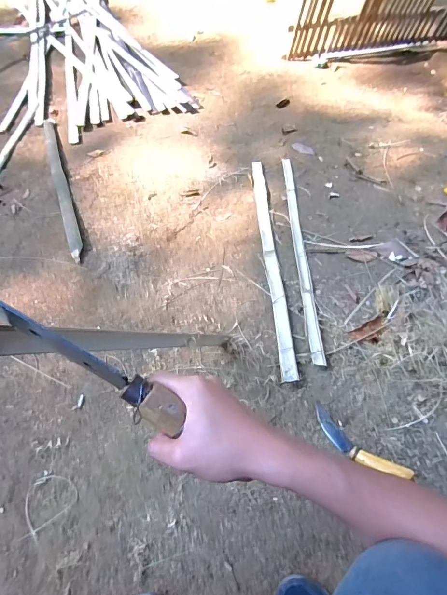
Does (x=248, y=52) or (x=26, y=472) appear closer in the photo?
(x=26, y=472)

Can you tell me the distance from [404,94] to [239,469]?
2329mm

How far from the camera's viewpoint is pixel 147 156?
145.8 centimetres

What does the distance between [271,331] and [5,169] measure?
118.2cm

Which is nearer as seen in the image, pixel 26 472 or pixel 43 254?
pixel 26 472

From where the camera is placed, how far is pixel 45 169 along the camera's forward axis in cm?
137.9

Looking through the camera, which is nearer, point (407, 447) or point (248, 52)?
point (407, 447)

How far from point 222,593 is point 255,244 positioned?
83.1cm

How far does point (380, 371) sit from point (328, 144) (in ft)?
3.474

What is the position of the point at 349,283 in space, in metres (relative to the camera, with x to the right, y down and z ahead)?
(0.344, -0.039, 1.021)

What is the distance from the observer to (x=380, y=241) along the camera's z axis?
113.0 centimetres

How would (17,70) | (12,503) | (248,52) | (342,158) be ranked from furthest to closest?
(248,52), (17,70), (342,158), (12,503)

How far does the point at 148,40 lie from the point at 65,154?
4.871 ft

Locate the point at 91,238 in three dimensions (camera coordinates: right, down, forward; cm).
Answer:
(-39.9, -17.9, 113.3)

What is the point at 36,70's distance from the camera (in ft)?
6.606

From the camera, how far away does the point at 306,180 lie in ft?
4.475

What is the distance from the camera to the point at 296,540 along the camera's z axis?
65.2 cm

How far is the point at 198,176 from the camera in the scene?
4.501 feet

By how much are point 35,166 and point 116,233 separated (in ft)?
1.730

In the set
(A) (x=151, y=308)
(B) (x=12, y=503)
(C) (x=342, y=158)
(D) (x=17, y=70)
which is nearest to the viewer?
(B) (x=12, y=503)

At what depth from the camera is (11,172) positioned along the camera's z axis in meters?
1.373

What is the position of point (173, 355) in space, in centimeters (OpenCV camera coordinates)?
(-11.9, 13.7, 88.3)

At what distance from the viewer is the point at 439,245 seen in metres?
1.123
